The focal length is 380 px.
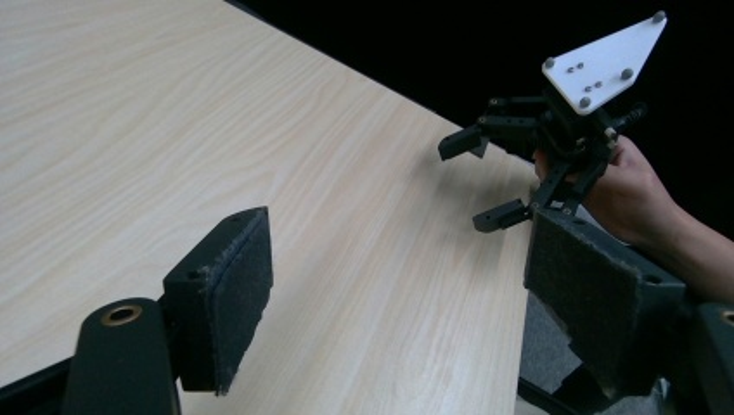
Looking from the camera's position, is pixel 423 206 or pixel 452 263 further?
pixel 423 206

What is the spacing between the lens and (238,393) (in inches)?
8.04

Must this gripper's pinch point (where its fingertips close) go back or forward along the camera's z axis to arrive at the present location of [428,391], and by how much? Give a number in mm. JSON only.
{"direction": "forward", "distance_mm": 124}

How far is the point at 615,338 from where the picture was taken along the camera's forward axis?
0.07 meters

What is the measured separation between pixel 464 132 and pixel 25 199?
1.079 ft

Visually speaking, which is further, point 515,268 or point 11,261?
point 515,268

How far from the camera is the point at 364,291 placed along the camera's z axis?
0.27m

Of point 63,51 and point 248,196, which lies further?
point 63,51

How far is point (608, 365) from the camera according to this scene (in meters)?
0.07

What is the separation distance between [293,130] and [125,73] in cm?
15.9

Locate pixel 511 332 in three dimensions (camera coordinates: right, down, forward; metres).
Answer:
(0.111, 0.097, 0.289)

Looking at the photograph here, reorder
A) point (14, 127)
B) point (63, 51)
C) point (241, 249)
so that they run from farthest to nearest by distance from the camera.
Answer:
1. point (63, 51)
2. point (14, 127)
3. point (241, 249)

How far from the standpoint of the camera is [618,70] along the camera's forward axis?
257 mm

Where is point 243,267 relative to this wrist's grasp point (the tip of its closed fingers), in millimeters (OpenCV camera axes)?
(-36, 5, -34)

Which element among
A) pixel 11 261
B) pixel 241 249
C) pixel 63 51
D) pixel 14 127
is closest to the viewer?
pixel 241 249

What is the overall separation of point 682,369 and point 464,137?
0.966 ft

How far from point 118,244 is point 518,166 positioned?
0.40 metres

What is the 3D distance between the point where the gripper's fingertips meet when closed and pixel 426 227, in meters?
0.22

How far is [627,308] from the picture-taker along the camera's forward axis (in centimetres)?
6.7

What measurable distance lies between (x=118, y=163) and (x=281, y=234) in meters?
0.13

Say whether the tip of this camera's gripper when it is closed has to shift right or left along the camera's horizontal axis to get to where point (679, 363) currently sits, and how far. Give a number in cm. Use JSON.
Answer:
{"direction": "right", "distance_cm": 4.4}

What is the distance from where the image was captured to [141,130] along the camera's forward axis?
0.30 meters

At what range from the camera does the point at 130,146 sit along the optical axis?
289 millimetres

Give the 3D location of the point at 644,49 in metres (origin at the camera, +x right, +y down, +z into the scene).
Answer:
(0.190, -0.109, 0.254)

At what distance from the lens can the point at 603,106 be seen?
26.7 centimetres

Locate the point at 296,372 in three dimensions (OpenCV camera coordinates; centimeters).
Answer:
(-4.1, 9.7, 22.0)

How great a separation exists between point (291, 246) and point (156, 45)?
0.897 ft
